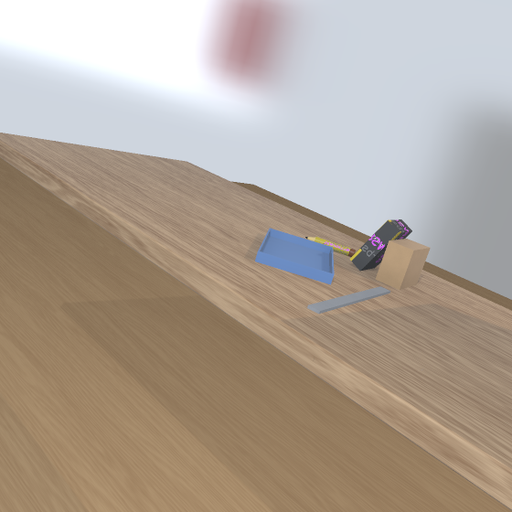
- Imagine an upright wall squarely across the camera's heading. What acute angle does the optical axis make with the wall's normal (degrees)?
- Approx. 15 degrees.
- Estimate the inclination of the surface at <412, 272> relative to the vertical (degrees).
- Approx. 0 degrees.
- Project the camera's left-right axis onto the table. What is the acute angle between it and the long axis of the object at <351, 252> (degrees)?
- Approx. 16 degrees.
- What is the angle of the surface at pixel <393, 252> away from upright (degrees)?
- Approx. 0 degrees.
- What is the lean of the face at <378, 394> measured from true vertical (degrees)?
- Approx. 1 degree.
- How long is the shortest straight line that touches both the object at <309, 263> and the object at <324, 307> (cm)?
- Approx. 3.7 cm.
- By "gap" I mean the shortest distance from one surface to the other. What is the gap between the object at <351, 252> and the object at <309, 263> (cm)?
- Approx. 3.7 cm.
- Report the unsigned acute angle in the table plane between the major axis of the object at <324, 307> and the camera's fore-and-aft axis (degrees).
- Approx. 32 degrees.
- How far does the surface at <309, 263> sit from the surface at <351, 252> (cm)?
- Approx. 15.3 cm.
